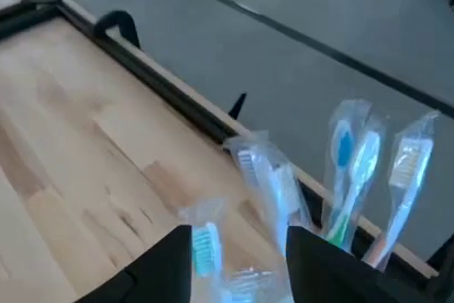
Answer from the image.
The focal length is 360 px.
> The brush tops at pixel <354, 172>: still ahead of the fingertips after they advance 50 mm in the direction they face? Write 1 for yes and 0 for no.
1
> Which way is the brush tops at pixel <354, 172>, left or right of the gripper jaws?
right
